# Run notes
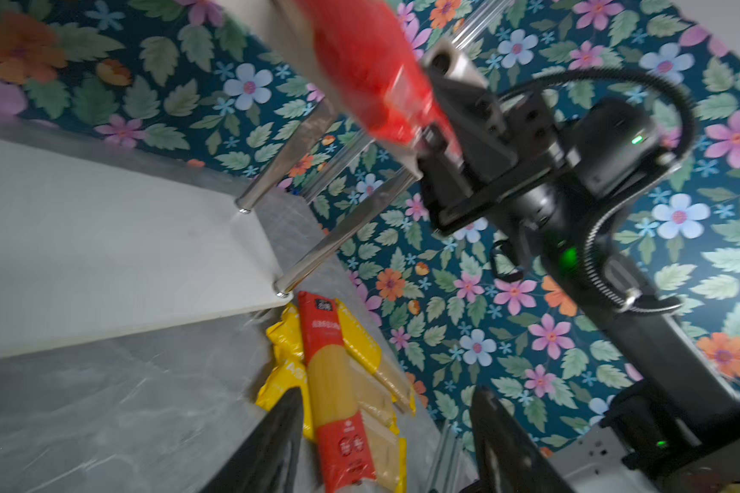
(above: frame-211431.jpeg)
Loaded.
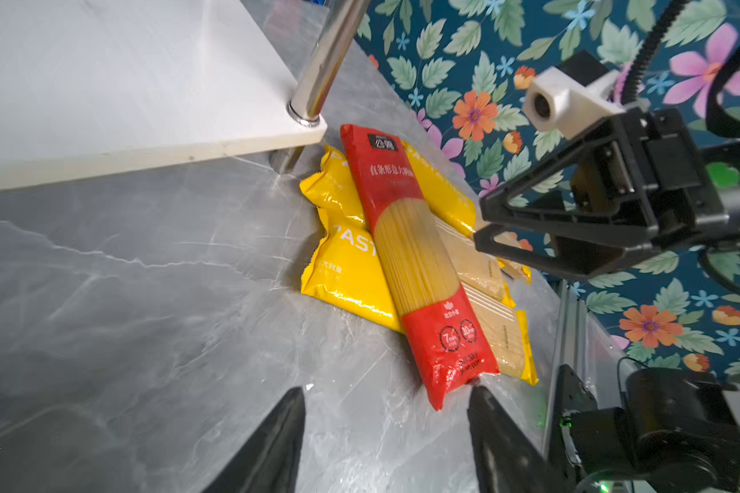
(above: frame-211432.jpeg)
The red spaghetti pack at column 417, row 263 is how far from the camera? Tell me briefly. It's roughly 284 millimeters from the lens.
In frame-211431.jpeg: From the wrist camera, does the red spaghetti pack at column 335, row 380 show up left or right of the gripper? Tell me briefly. Looks like left.
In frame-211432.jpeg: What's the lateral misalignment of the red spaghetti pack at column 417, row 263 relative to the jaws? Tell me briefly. Estimate: 30 millimeters to the right.
